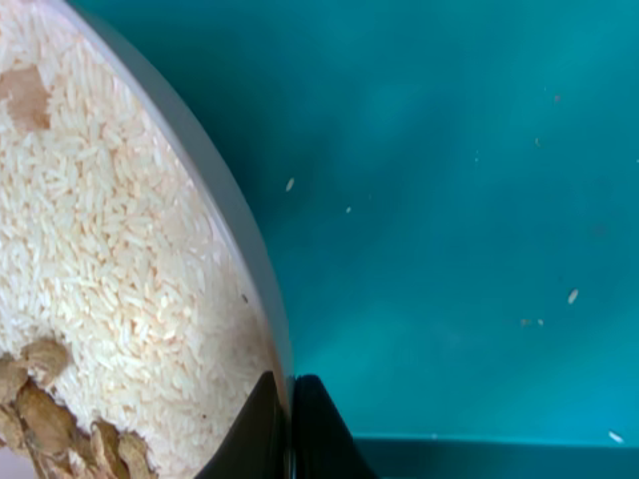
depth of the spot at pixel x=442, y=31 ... 0.16m.
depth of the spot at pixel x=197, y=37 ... 0.17m.
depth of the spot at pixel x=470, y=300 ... 0.18m.
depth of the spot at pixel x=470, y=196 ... 0.17m.
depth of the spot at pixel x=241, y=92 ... 0.18m.
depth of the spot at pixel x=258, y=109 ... 0.18m.
